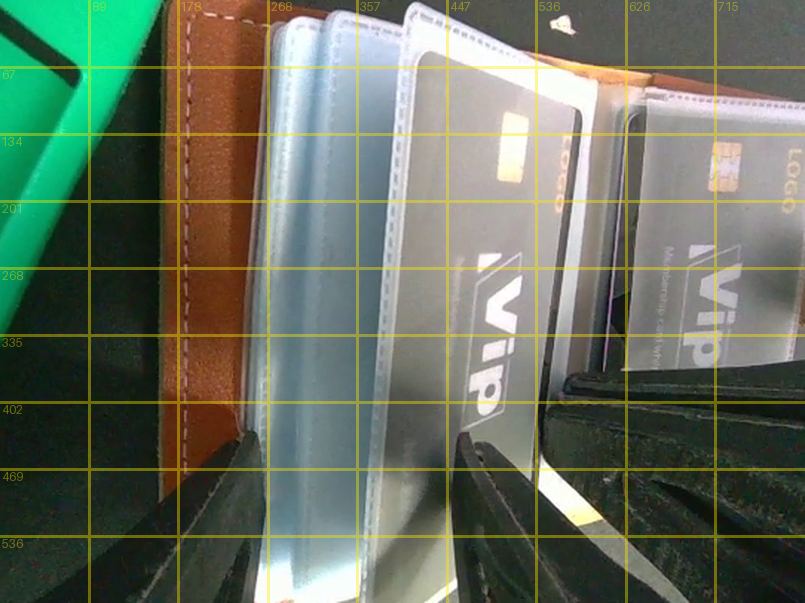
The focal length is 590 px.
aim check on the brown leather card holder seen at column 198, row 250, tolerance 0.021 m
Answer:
no
